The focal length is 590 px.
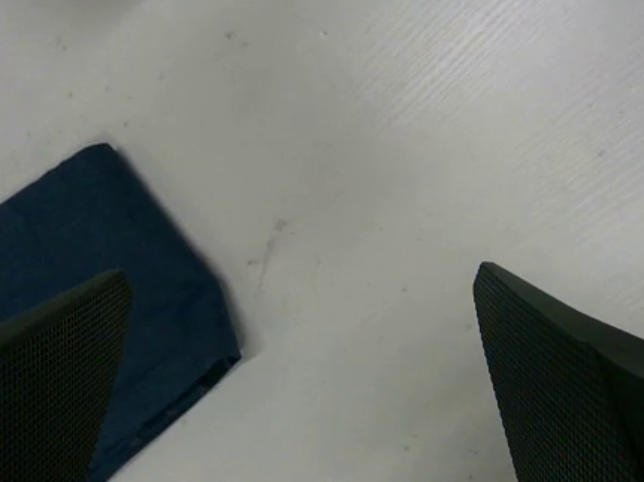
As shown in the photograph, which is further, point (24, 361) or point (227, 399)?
point (227, 399)

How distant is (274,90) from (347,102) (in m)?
0.051

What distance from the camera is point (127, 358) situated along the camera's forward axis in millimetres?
415

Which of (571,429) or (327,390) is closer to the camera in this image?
(571,429)

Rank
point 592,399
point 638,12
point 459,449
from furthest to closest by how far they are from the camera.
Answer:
point 459,449 → point 638,12 → point 592,399

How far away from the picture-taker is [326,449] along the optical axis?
0.404 meters

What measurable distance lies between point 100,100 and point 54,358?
36.3 cm

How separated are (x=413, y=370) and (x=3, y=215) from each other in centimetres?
33.0

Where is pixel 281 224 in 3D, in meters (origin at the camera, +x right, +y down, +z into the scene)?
(-0.026, -0.011, 0.391)

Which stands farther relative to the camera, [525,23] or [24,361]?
[525,23]

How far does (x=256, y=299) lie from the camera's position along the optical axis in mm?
407

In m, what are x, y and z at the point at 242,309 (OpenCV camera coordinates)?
(-0.055, 0.048, 0.411)

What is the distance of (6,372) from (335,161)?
29.5 cm

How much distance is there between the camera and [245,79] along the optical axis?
1.260 feet

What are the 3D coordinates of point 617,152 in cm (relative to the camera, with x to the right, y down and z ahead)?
(16.2, -4.8, 31.3)

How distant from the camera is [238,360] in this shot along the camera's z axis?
0.416m

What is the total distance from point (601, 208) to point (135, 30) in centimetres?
33.0

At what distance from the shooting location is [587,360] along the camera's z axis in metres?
0.086

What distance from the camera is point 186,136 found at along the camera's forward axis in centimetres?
40.7

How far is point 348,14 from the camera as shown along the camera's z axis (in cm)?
35.3

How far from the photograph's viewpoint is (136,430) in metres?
0.436

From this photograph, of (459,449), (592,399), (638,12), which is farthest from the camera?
(459,449)

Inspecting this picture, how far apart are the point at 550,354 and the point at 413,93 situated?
0.271 metres
